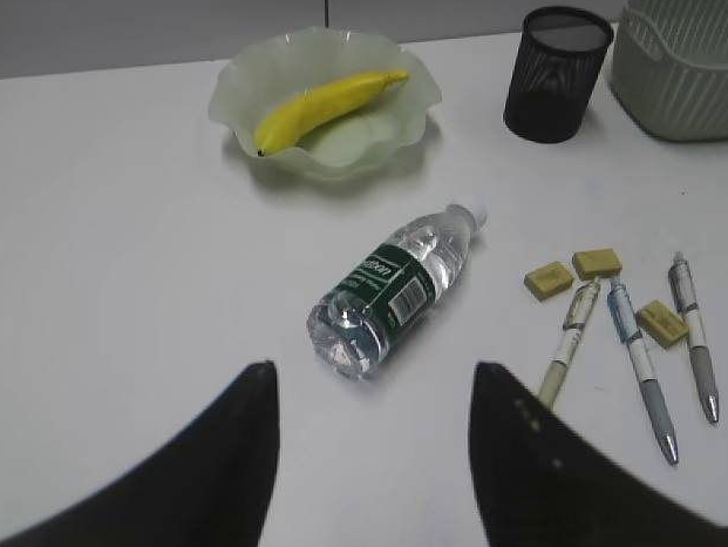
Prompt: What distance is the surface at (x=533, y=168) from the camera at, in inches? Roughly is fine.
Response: Somewhere near 22 inches.

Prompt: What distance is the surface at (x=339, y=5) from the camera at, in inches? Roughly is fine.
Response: Somewhere near 25 inches.

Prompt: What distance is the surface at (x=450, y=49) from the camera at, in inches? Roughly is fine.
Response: Somewhere near 27 inches.

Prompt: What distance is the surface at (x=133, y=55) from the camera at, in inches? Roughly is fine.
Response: Somewhere near 25 inches.

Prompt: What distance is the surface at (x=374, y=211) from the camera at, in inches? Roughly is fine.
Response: Somewhere near 20 inches.

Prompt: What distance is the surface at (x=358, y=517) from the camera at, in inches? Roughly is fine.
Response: Somewhere near 14 inches.

